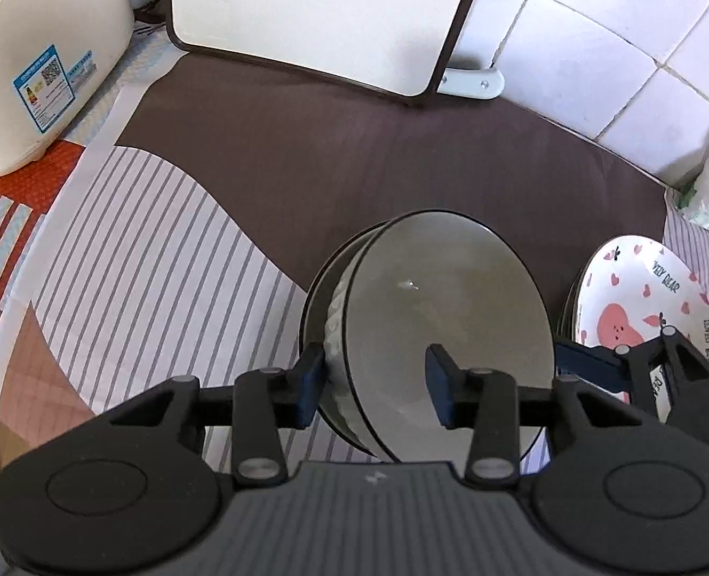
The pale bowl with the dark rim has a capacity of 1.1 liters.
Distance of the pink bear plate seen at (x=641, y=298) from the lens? About 26.7 cm
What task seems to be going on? The gripper seems to be stacking or unstacking bowls.
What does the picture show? A black gripper is at a pale, dark-rimmed bowl tilted on a similar dish, on a striped and brown surface with a pink-patterned plate to the right and white tiles behind.
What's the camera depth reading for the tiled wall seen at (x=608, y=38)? About 23.0 cm
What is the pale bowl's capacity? The pale bowl's capacity is 1.1 liters.
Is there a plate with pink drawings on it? Yes, there is a white plate with pink drawings on the right.
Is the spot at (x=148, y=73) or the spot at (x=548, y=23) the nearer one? The spot at (x=548, y=23)
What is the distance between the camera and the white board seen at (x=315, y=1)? About 24.3 cm
